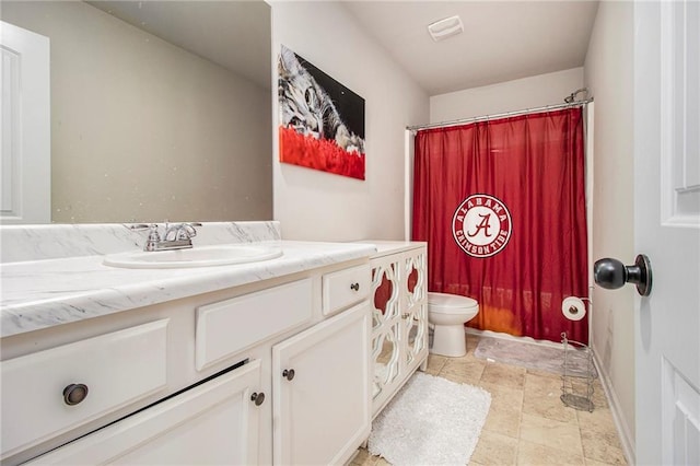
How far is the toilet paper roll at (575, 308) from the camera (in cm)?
192.6
